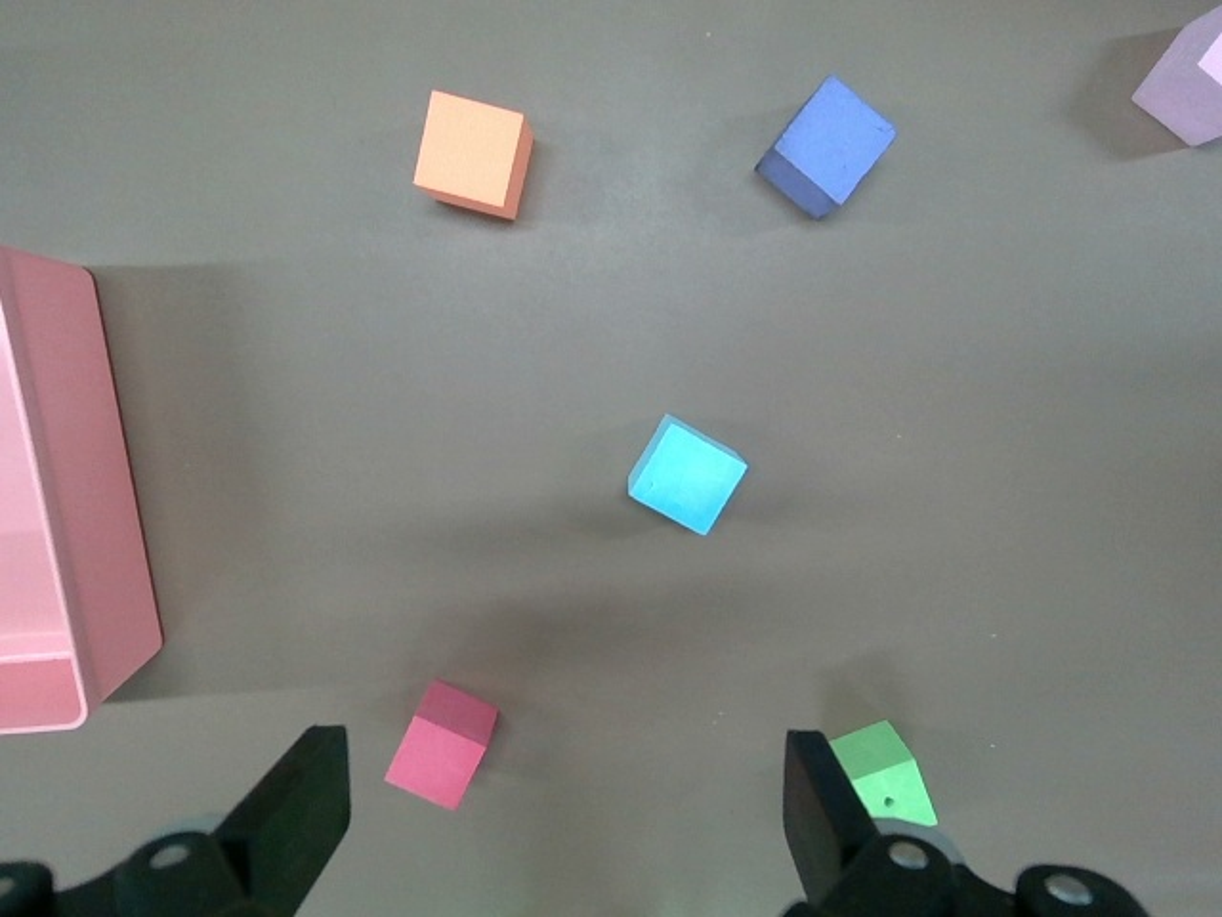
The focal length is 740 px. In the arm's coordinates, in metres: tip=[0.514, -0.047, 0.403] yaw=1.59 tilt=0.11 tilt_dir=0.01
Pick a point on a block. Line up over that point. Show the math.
Block: pixel (833, 142)
Spot straight below the gripper: (604, 443)
Gap right in the picture ~ 0.154 m
Gap up in the picture ~ 0.203 m
Picture right, in the arm's axes = (cos(yaw), sin(yaw)) = (cos(1.59), sin(1.59)) = (-0.019, 1.000)
Picture up, in the arm's axes = (-sin(yaw), cos(yaw)) = (-1.000, -0.019)
Move = gap right * picture right + gap up * picture up = 0.154 * (-0.019, 1.000) + 0.203 * (-1.000, -0.019) = (-0.206, 0.150) m
Target = tip + move = (0.514, -0.047) + (-0.206, 0.150) = (0.308, 0.103) m
Length of the move = sqrt((-0.206)**2 + 0.150**2) = 0.255 m
Already lined up (within 0.02 m)? 0.255 >= 0.02, so no
